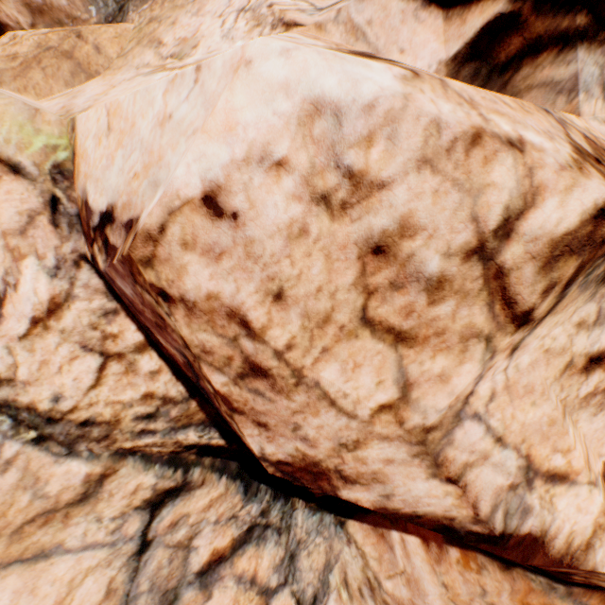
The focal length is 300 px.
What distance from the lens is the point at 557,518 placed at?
4512 millimetres

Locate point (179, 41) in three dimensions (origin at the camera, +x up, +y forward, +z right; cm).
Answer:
(565, 654, -267)

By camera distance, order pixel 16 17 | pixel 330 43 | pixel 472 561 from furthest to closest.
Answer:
1. pixel 16 17
2. pixel 472 561
3. pixel 330 43

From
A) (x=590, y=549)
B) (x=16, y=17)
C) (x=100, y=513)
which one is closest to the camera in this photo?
(x=590, y=549)

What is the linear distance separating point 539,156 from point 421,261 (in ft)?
4.88

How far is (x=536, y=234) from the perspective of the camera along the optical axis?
3.13 m

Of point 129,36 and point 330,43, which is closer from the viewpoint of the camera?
point 330,43

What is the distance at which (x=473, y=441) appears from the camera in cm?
416

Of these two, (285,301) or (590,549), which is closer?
(285,301)

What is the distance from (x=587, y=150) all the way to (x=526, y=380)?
287 cm

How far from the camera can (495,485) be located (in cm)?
430

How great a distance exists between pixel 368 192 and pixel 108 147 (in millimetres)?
4211

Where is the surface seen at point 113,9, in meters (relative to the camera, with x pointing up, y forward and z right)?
(8.20, 8.48, -5.28)

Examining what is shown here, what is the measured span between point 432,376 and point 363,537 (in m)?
8.82

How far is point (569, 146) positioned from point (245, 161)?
355 centimetres

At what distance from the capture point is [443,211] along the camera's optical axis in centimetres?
312

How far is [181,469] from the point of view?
7.19m

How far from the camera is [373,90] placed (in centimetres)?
291

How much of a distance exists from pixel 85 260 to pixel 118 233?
1799mm

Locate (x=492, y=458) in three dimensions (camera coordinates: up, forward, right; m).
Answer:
(-2.19, 4.23, 2.66)

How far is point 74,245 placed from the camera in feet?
18.4

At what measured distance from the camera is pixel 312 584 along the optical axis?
9055 mm

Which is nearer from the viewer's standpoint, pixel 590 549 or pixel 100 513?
pixel 590 549
